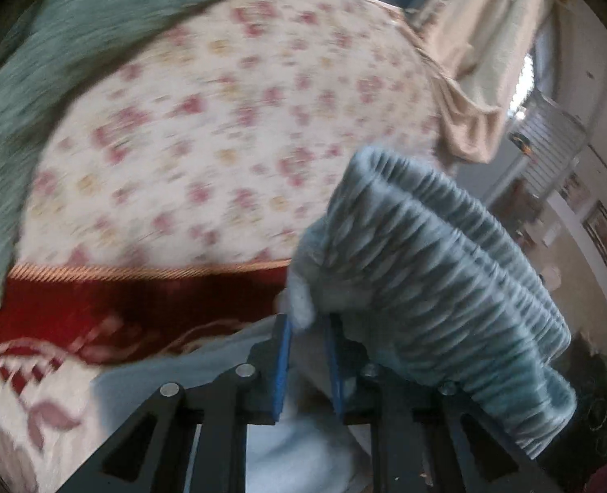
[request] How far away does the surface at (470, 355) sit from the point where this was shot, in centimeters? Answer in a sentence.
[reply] The distance between the lens and the surface at (470, 355) is 6.4 cm.
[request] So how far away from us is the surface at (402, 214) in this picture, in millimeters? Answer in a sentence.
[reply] The surface at (402, 214) appears at a camera distance of 73 mm.
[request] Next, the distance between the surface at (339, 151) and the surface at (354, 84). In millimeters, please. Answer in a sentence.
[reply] The surface at (339, 151) and the surface at (354, 84) are 132 mm apart.
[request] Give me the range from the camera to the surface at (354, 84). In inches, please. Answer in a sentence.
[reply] The surface at (354, 84) has a depth from the camera of 14.5 in.
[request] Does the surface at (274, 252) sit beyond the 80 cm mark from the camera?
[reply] no
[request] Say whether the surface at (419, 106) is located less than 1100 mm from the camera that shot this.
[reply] yes
